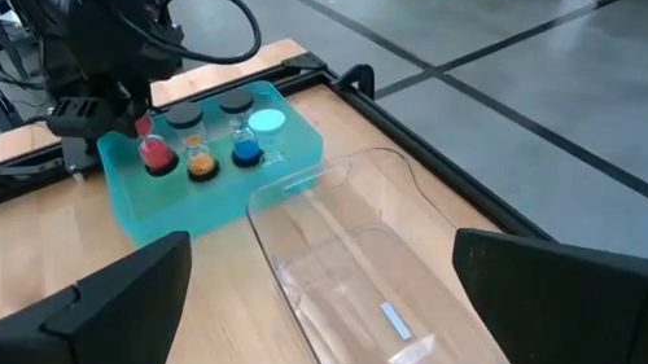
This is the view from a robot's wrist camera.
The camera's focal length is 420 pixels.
Which way must you shift to be aligned with the round black cap near (184, 114): left or right?
a: right b: left
b
How far to go forward till I'm level with the round black cap near (184, 114)?
a: 24.7 cm b: 70.9 cm c: 120.1 cm d: 41.9 cm
d
